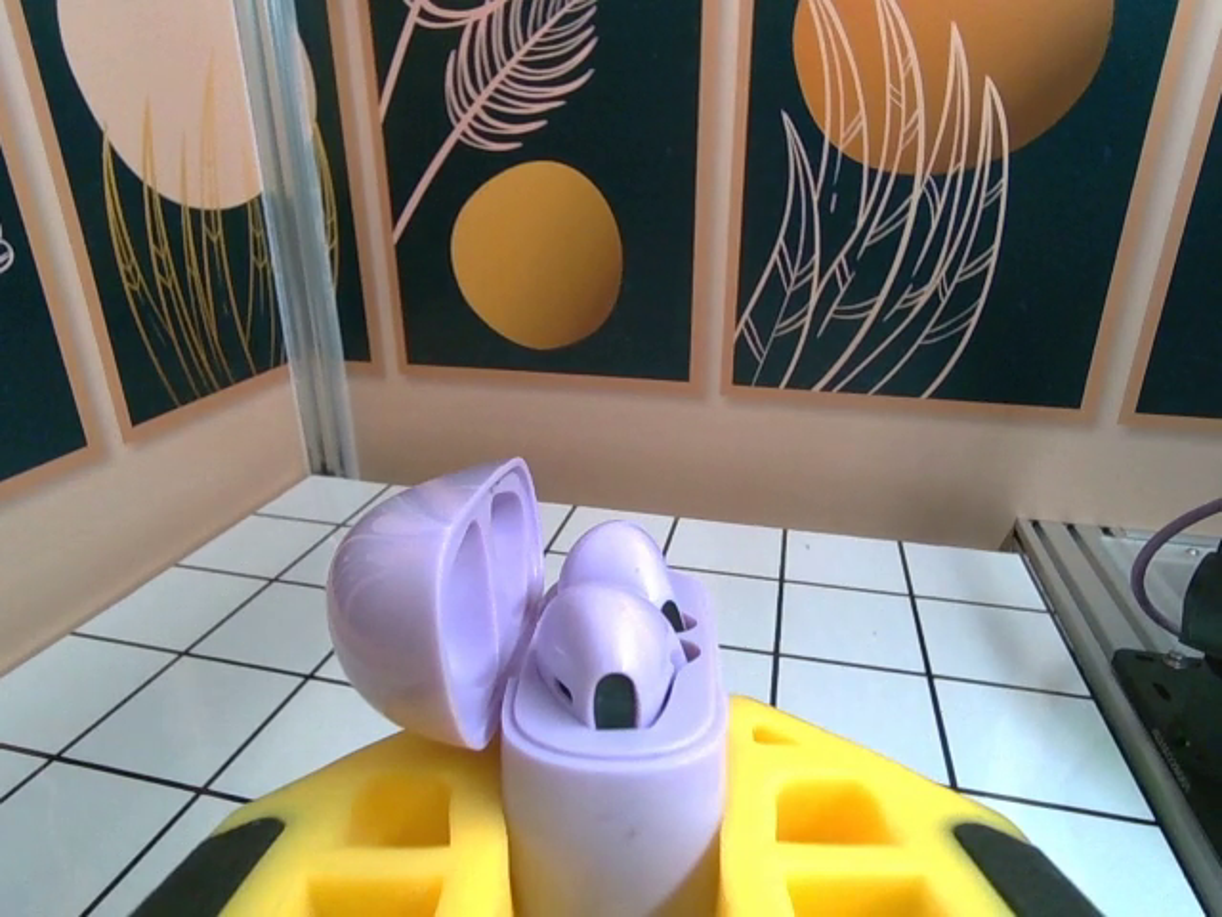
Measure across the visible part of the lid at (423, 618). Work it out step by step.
Real span ≈ 2.7 cm
Opposite edges: (390, 718), (475, 469)
Apparent span = sqrt((475 - 390)^2 + (718 - 469)^2) = 263 px
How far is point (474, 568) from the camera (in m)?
0.07
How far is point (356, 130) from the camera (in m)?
0.74
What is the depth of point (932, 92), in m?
0.60
